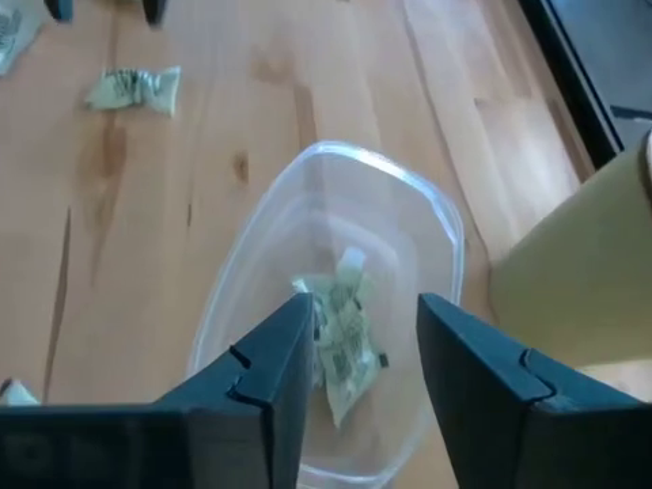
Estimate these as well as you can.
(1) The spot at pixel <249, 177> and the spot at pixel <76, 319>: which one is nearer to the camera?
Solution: the spot at pixel <76, 319>
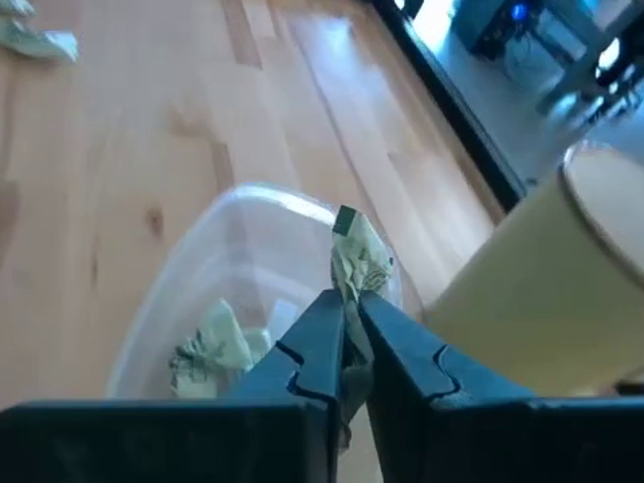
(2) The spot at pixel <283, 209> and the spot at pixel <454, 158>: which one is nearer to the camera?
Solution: the spot at pixel <283, 209>
